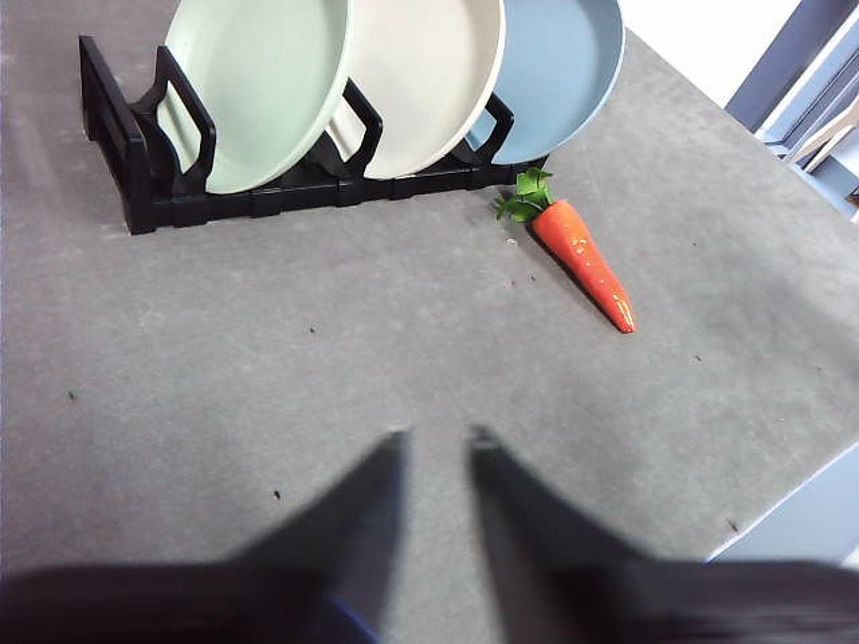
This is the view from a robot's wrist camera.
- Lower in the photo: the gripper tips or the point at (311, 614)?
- The point at (311, 614).
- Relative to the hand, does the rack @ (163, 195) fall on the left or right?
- Left.
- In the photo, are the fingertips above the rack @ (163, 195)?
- No.
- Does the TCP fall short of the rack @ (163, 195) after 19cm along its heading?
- Yes.
